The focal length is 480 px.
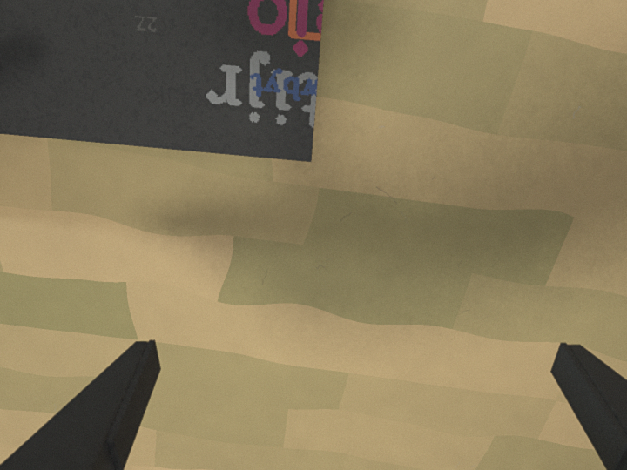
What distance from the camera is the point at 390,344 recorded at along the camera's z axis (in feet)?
0.688

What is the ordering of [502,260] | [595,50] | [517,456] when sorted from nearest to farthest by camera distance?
[595,50] < [502,260] < [517,456]

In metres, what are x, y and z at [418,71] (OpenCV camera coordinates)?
(0.034, -0.053, 0.156)

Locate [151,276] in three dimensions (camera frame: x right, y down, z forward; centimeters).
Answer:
(-6.7, 1.7, 20.0)

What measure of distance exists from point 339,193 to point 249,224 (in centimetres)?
3.7

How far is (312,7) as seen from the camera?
0.147 metres

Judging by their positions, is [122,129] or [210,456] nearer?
[122,129]

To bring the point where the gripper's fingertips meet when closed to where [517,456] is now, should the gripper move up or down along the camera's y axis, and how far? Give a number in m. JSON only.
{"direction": "down", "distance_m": 0.084}

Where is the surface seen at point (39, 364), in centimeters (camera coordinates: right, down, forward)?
(-12.9, 6.1, 22.7)

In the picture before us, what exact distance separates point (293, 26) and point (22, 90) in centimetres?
9.5

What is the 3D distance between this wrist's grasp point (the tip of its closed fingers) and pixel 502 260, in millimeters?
106

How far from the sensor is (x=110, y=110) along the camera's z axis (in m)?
0.166

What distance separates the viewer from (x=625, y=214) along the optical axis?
175mm

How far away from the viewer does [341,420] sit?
23.4 cm

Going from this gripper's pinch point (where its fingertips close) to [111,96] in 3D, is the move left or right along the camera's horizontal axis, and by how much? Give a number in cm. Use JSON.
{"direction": "left", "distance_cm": 7.8}

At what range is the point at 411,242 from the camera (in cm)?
18.5

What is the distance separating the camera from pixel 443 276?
0.629 ft

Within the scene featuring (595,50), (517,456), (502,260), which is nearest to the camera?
(595,50)

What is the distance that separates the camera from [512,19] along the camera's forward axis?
14.7 centimetres

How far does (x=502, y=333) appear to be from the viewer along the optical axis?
0.668ft

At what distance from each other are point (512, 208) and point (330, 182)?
0.067 meters

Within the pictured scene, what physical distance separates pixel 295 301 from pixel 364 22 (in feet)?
0.360

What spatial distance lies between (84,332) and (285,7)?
162 millimetres

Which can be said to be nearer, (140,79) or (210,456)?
(140,79)

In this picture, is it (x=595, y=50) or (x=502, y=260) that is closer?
(x=595, y=50)

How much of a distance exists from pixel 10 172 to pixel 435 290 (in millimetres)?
170

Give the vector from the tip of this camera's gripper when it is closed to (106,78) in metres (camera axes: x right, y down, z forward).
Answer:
(-0.078, -0.078, 0.057)
